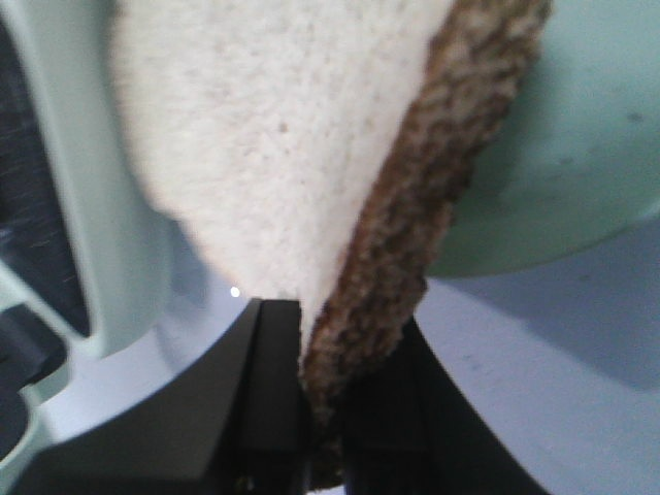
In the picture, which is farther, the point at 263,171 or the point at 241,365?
the point at 263,171

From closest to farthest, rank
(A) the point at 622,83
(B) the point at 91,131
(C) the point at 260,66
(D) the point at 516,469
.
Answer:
(D) the point at 516,469 < (A) the point at 622,83 < (C) the point at 260,66 < (B) the point at 91,131

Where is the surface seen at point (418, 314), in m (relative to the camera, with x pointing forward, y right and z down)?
(0.161, 0.028, 0.028)

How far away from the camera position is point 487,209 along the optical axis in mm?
117

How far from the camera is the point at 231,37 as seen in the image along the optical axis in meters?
0.133

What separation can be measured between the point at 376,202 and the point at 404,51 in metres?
0.031

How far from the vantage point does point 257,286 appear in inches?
5.78

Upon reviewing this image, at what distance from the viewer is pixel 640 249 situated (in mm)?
112

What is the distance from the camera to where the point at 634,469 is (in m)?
0.128

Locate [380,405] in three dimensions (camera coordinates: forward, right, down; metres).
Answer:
(0.080, 0.008, 0.028)

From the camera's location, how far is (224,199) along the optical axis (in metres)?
0.152

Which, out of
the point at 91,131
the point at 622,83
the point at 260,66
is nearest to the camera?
the point at 622,83

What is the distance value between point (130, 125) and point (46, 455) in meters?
0.134

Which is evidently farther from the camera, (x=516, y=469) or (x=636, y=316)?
(x=636, y=316)

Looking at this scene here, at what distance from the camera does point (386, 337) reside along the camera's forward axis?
0.081 m

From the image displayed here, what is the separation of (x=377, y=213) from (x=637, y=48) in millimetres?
66

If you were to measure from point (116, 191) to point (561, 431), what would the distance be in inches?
6.50

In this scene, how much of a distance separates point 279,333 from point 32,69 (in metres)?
0.122

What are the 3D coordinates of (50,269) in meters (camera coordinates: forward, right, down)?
(0.217, -0.120, 0.019)

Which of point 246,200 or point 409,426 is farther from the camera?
point 246,200

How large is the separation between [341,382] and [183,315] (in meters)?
0.207

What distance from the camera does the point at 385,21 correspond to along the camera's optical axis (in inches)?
3.58

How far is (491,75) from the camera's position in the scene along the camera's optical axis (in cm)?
6.1
